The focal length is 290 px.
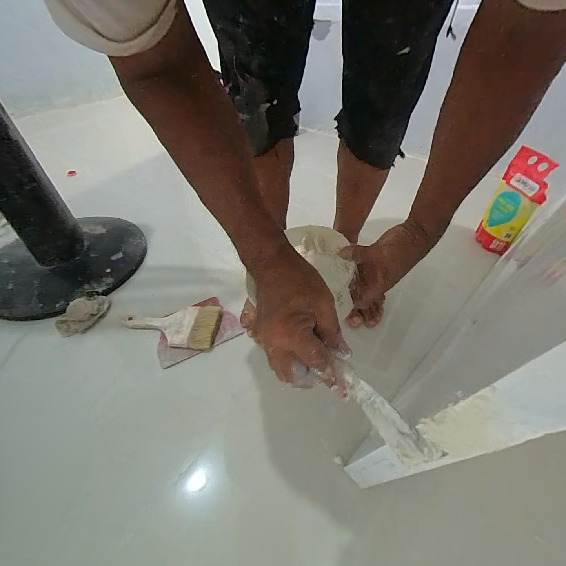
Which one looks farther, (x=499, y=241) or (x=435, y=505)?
(x=499, y=241)

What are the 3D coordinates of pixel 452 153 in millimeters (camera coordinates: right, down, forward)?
(215, -164, 352)

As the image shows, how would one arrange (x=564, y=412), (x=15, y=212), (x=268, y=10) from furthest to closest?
(x=15, y=212) → (x=268, y=10) → (x=564, y=412)

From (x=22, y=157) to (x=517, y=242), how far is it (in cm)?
121.5

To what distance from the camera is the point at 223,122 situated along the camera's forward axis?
0.328 metres

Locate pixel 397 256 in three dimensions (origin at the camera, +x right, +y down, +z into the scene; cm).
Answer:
(17.1, -4.1, 42.2)

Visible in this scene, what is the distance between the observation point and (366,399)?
297mm

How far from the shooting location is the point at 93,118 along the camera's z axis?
1.434 m

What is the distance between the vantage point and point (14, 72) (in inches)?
41.77

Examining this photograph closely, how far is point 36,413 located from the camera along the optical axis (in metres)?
0.630

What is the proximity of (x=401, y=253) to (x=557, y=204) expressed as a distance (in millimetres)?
505

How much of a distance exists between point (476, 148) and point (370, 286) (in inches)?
8.67

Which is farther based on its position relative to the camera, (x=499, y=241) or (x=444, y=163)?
(x=499, y=241)

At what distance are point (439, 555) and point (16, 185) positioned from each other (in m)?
1.067

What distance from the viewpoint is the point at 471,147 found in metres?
0.338

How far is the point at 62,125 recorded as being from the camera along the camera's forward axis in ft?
3.885

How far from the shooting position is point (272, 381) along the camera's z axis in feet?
1.808

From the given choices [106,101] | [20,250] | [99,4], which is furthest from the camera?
[106,101]

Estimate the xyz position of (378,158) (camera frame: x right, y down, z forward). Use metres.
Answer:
(0.182, -0.237, 0.531)

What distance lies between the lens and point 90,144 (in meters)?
1.287

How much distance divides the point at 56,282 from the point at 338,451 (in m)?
0.715

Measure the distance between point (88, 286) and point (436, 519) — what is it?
846mm

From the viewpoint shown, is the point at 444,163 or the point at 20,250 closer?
the point at 444,163
